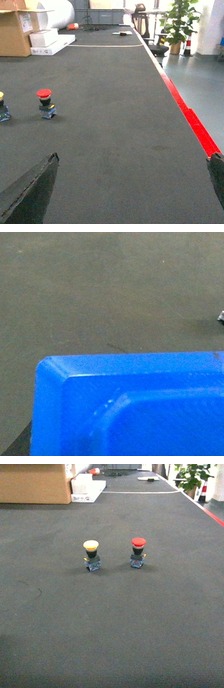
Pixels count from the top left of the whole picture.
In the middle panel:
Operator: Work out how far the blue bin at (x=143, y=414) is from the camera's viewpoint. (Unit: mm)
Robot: ~56 mm
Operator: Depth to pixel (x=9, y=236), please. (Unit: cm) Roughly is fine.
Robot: ~48 cm
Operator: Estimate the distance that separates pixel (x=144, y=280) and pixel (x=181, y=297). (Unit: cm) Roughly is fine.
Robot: ~8 cm
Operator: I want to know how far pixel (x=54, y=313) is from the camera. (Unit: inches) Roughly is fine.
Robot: ~13 in
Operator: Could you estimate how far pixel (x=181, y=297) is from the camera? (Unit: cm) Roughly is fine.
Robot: ~39 cm
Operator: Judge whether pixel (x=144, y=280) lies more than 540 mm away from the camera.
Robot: no
